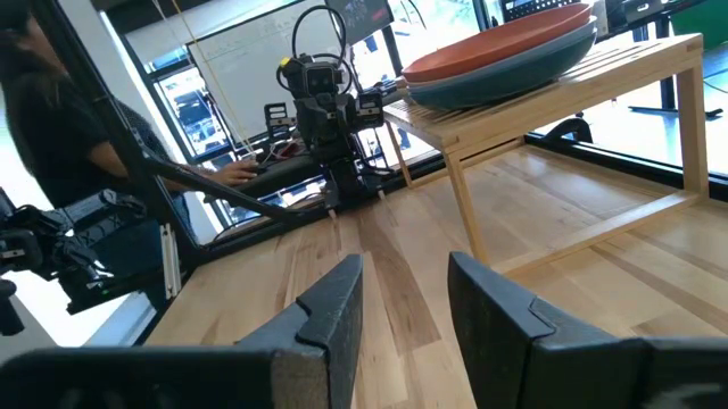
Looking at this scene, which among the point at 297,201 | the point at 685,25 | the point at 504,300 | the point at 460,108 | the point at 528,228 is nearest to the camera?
the point at 504,300

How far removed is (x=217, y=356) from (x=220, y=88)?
8.161 feet

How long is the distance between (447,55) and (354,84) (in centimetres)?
21.0

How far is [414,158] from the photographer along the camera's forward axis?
81.3cm

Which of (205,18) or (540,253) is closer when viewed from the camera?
(540,253)

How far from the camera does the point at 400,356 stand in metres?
0.339

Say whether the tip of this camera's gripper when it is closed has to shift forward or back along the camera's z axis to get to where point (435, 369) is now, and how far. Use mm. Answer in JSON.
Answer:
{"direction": "forward", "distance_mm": 202}

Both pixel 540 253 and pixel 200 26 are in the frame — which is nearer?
pixel 540 253

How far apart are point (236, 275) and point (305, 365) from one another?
2.176ft

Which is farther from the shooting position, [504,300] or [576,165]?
[576,165]

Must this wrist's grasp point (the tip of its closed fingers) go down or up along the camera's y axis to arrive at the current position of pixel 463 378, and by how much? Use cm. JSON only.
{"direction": "down", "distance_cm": 12.0}

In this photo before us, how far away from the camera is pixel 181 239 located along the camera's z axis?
2.448ft

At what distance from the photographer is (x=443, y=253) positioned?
47.7 centimetres

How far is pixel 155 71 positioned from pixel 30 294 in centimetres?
199.1

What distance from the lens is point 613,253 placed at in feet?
1.182

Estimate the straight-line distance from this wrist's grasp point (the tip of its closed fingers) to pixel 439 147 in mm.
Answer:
250

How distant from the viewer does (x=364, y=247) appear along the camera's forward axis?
1.887 ft

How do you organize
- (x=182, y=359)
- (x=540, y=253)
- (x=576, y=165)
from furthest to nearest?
(x=576, y=165), (x=540, y=253), (x=182, y=359)

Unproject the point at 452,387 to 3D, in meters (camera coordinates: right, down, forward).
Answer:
(0.064, 0.144, 0.289)

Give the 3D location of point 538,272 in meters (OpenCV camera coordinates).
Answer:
(0.171, 0.068, 0.375)

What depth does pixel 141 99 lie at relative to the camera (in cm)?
261.0

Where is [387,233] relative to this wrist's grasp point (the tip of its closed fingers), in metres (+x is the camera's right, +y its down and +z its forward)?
(0.015, 0.026, 0.481)

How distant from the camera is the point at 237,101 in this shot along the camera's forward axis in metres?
2.281

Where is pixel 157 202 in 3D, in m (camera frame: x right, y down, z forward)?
(-0.415, -0.005, 0.712)

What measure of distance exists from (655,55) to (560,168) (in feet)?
0.890

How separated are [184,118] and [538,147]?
275.9 cm

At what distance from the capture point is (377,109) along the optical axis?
586 mm
